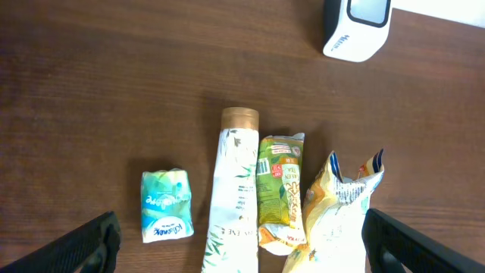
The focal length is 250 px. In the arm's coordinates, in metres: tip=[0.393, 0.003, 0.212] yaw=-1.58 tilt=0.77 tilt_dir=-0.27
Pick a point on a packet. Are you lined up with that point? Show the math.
Packet: at (280, 224)
Going straight down, the gripper lands at: (199, 212)
Offset right in the picture ≈ 0.091 m
Offset up in the picture ≈ -0.012 m
Picture right, in the arm's axes = (cos(yaw), sin(yaw)) = (cos(-1.58), sin(-1.58)) = (-0.009, -1.000)
Picture up, in the arm's axes = (-sin(yaw), cos(yaw)) = (1.000, -0.009)
Move = offset right × picture right + offset up × picture up = 0.091 × (-0.009, -1.000) + (-0.012) × (1.000, -0.009) = (-0.013, -0.091) m
Goal = tip + move = (0.393, 0.003) + (-0.013, -0.091) = (0.380, -0.088) m
Distance to move = √((-0.013)² + (-0.091)²) = 0.092 m
Lined up (within 0.02 m)? 0.092 ≥ 0.02, so no
